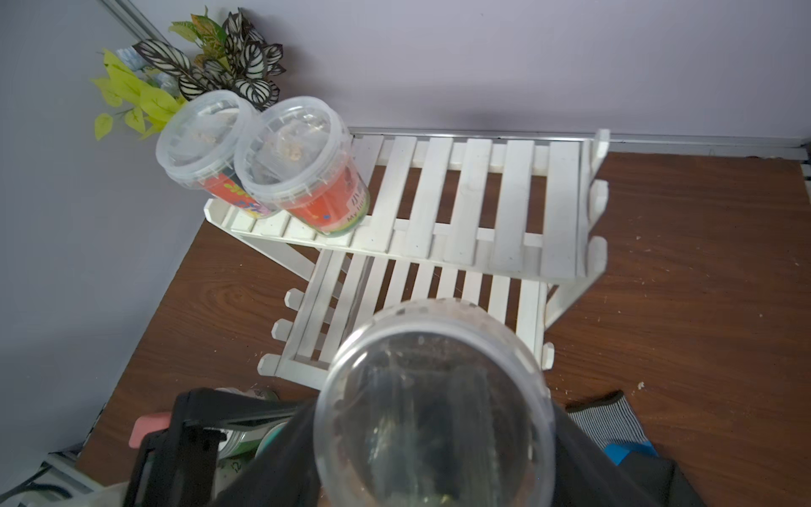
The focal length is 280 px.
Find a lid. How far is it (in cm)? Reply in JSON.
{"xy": [198, 138], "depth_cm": 19.8}
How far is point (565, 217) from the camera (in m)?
0.193
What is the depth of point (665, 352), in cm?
38.4
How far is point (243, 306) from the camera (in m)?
0.560
